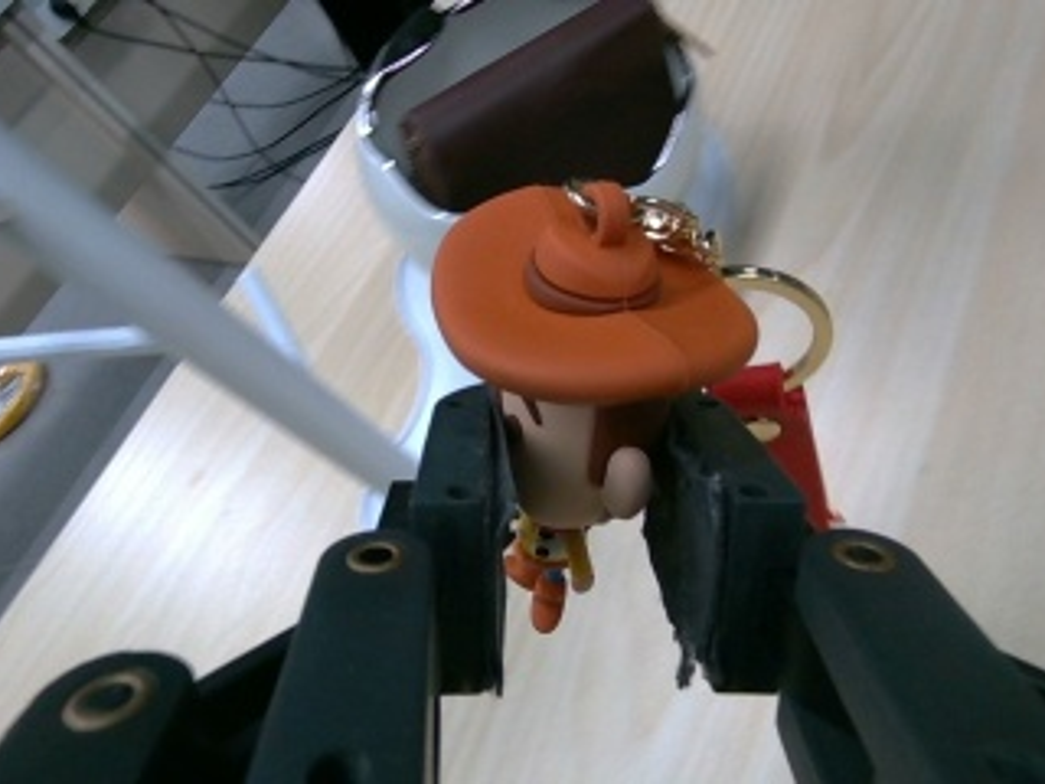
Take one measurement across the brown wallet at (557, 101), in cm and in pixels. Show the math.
Real size ≈ 9.8 cm
Opposite edges: (401, 125), (669, 84)
Size in the image = √((669 - 401)² + (125 - 84)²) = 271 px
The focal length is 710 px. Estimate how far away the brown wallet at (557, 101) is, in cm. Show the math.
Depth = focal length · real size / size in the image = 710 · 9.8 / 271 = 25.7 cm
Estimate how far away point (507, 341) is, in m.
0.075
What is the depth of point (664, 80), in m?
0.254
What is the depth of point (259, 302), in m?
0.433
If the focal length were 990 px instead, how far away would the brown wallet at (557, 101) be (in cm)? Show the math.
Depth = focal length · real size / size in the image = 990 · 9.8 / 271 = 35.8 cm
